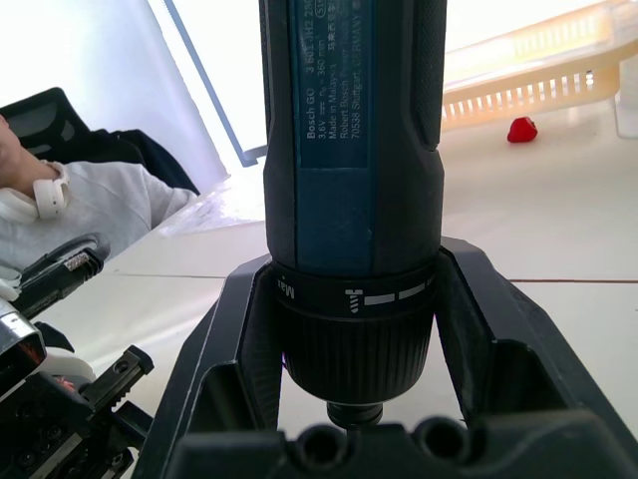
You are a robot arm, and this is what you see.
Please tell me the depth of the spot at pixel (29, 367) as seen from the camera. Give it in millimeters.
approximately 144 millimeters
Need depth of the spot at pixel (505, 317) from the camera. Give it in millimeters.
approximately 63 millimeters
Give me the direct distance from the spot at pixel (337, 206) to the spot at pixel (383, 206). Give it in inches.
approximately 0.3 inches
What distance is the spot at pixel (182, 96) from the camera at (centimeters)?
approximately 96.4 centimeters
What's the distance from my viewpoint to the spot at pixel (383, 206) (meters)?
approximately 0.070 meters
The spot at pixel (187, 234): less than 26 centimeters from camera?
no
